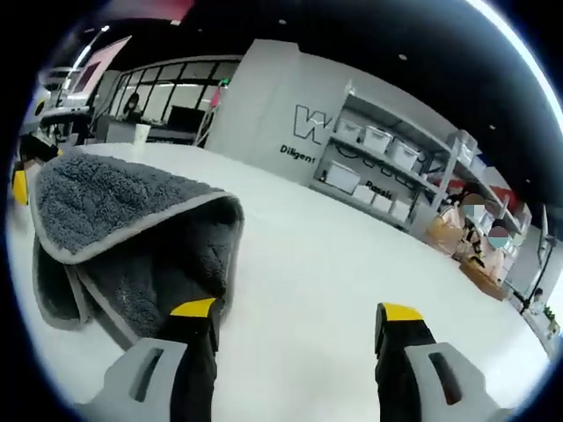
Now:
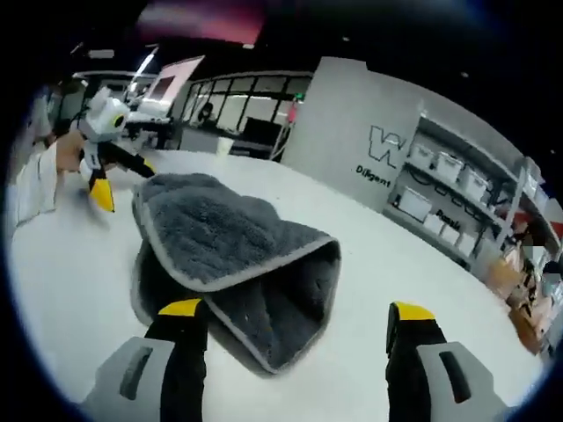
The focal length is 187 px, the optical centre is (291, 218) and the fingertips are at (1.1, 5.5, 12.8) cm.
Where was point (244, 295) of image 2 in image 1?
[124, 269]
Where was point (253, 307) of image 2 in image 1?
[135, 283]
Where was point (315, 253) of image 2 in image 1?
[203, 211]
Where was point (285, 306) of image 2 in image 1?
[180, 283]
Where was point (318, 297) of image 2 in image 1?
[213, 267]
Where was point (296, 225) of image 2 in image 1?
[182, 179]
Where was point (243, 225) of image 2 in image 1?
[111, 178]
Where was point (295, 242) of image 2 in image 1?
[175, 195]
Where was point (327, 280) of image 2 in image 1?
[224, 244]
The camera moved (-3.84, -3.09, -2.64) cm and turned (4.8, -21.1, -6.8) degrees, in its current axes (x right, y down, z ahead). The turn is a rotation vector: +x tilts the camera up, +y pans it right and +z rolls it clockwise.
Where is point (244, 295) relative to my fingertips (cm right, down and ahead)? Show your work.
Match in image 1: (124, 269)
Lens distortion: large, but it mostly cancels out here
Corrected for the turn = (124, 269) rotated by (-4.8, 21.1, 6.8) degrees = (214, 261)
Parallax in y = 261 - 295 = -34 px
Pixels from centre = 261 - 218 = 43 px
Depth = (focal length * move down - pixels from centre * move ahead) / parallax = (187 * (-3.09) - 43 * (-2.64)) / (-34) = (-577.83 - (-113.52)) / (-34) = -464.31 / (-34) = 13.7 cm
Right of the camera ≈ -3.8 cm
Down from the camera ≈ 6.1 cm
From the fingertips = (right, down, depth) - fingertips = (-3.8, 6.1, 13.7) - (1.1, 5.5, 12.8) = (-4.9, 0.6, 0.9) cm
Is that point where the fingertips would close? maybe
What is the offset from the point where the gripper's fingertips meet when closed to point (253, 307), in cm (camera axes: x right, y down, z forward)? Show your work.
Match in image 1: (135, 283)
Lens distortion: too large to triangulate
Depth by eye ≈ 14.1 cm
Right of the camera ≈ -3.1 cm
Down from the camera ≈ 7.4 cm
From the fingertips = (right, down, depth) - fingertips = (-3.1, 7.4, 14.1) - (1.1, 5.5, 12.8) = (-4.2, 1.9, 1.3) cm
Is that point where the fingertips would close? no
